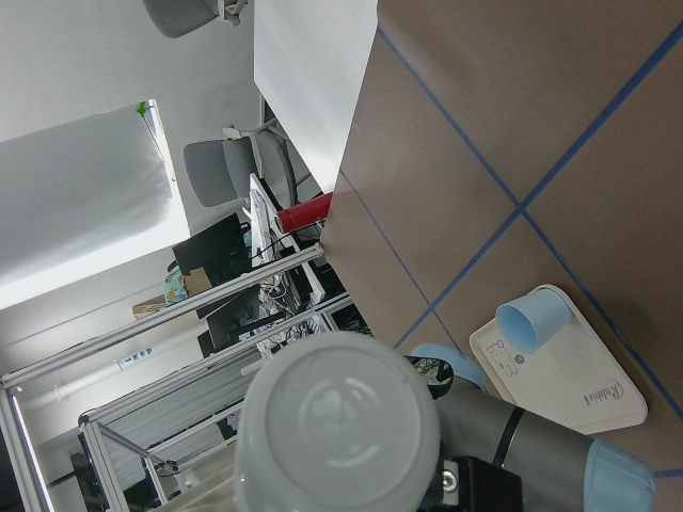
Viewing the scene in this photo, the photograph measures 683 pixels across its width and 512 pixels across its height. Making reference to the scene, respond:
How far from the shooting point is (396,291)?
3.887 ft

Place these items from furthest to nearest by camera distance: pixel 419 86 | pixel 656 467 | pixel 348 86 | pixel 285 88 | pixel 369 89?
1. pixel 285 88
2. pixel 348 86
3. pixel 369 89
4. pixel 419 86
5. pixel 656 467

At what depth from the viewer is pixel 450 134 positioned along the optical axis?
0.780 m

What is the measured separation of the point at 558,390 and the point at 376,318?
2.058 ft

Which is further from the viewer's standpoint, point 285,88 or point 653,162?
point 285,88

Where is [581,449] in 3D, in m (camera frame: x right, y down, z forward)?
(0.193, 0.158, 0.399)

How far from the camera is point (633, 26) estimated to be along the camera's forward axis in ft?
1.563

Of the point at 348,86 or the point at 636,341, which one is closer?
the point at 636,341

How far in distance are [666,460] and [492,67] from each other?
0.569 m

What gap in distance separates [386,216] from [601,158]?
1.807 feet

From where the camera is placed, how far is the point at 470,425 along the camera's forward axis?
1.417 feet

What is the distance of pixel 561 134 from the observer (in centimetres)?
59.9

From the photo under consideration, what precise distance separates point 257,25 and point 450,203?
105.2 centimetres

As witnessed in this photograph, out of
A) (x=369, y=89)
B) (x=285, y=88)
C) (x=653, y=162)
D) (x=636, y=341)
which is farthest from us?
(x=285, y=88)

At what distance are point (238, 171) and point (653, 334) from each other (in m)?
2.860

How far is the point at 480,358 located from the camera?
0.959 m

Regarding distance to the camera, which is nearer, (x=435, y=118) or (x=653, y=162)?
(x=653, y=162)

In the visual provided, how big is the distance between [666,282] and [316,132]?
1100 millimetres

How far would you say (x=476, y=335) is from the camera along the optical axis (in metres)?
0.942

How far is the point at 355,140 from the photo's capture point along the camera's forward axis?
41.91 inches

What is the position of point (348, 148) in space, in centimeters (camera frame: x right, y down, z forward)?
(1.3, -23.8, 111.2)

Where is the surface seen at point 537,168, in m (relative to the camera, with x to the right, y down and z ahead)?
(0.258, -0.115, 0.653)

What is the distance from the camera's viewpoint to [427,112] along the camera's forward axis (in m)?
0.813
